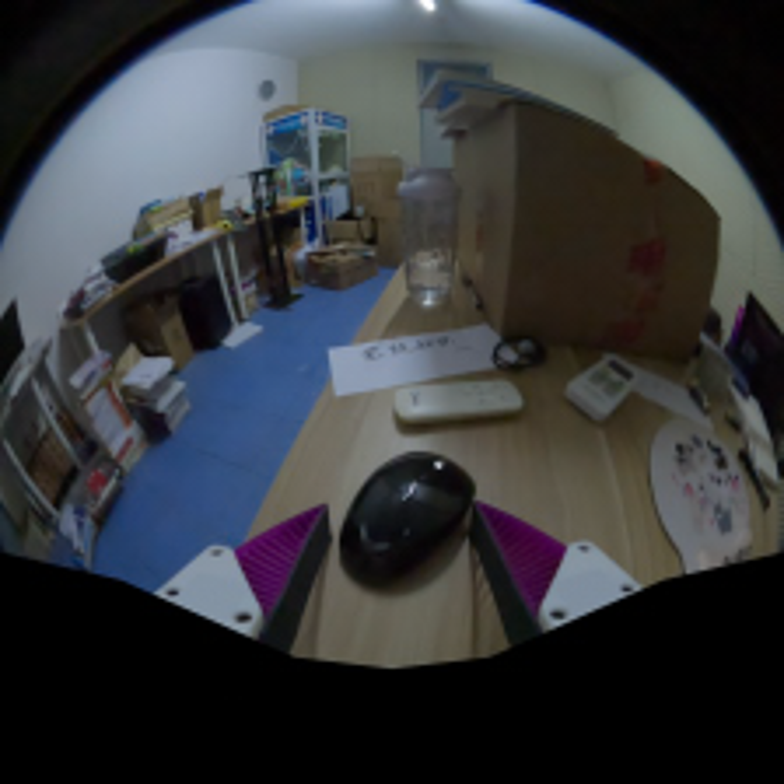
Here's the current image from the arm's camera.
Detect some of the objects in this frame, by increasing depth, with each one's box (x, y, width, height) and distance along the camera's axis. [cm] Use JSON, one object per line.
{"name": "black computer mouse", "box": [340, 452, 136, 132], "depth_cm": 17.0}
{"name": "white remote control", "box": [396, 382, 129, 42], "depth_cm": 27.4}
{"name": "white calculator", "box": [567, 357, 70, 63], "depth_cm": 27.8}
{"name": "white paper sheet", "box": [329, 326, 171, 70], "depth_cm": 34.3}
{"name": "clear plastic bottle", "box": [399, 168, 59, 140], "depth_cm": 34.9}
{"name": "white paper sheet", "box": [122, 357, 53, 31], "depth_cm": 109.2}
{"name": "book stack", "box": [122, 357, 67, 84], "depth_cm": 111.3}
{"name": "large cardboard box", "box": [122, 294, 70, 77], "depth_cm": 141.7}
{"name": "large cardboard box", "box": [189, 189, 35, 42], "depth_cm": 161.2}
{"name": "large cardboard box", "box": [304, 245, 74, 45], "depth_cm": 234.3}
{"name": "large cardboard box", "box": [350, 158, 52, 59], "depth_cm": 254.0}
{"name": "large cardboard box", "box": [326, 217, 48, 28], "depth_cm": 275.1}
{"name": "large cardboard box", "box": [374, 217, 28, 49], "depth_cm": 285.2}

